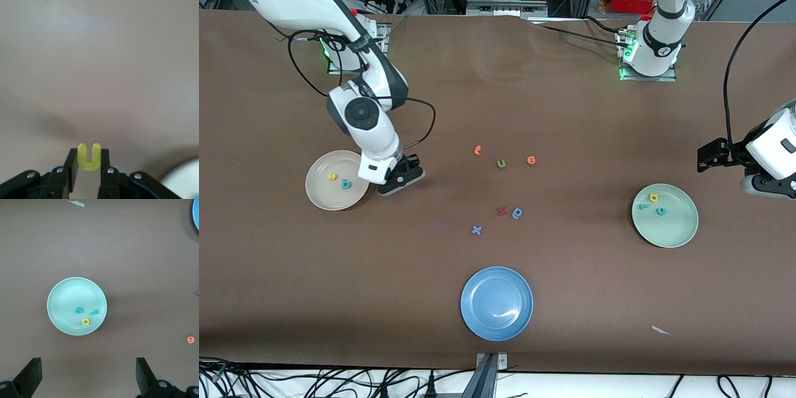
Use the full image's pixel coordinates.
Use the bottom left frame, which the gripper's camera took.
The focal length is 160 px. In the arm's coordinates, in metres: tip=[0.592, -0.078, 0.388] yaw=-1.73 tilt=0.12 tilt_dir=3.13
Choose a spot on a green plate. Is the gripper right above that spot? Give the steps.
Green plate: pixel (63, 302)
Spot straight below the gripper: (94, 295)
Gap right in the image ≈ -0.107 m
Gap up in the image ≈ -0.024 m
Image right, in the arm's axes = (cos(yaw), sin(yaw)) = (cos(-1.73), sin(-1.73)) = (-0.159, -0.987)
Image up, in the arm's axes = (-sin(yaw), cos(yaw)) = (0.987, -0.159)
Move = gap right * image right + gap up * image up = -0.107 * (-0.159, -0.987) + (-0.024) * (0.987, -0.159) = (-0.007, 0.109) m
Goal = tip + move = (0.592, -0.078) + (-0.007, 0.109) = (0.585, 0.031) m
Distance to move = sqrt((-0.007)^2 + 0.109^2) = 0.109 m
Lined up (within 0.02 m)? 0.109 >= 0.02, so no
